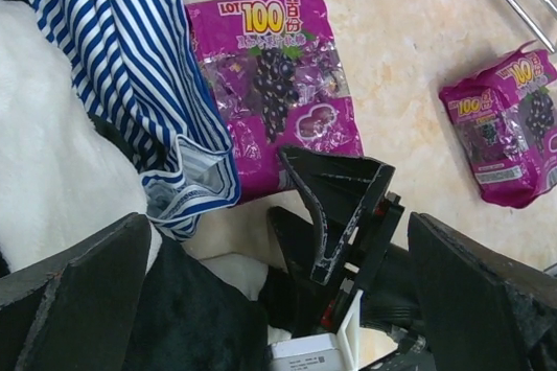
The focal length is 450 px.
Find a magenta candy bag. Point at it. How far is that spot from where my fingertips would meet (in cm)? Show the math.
Where the fingertips would meet: pixel (278, 221), depth ≈ 14.9 cm
Magenta candy bag: pixel (506, 105), depth ≈ 46.5 cm
Forward = object depth − fingertip depth = 46.5 − 14.9 = 31.6 cm
Right of the fingertips ≈ 23.6 cm
Down from the fingertips ≈ -7.9 cm
Straight-line distance = √(forward² + right² + down²) = √(31.6² + 23.6² + (-7.9)²) = 40.2 cm
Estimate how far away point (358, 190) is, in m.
0.305
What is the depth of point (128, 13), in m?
0.329
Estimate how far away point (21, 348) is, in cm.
7.4
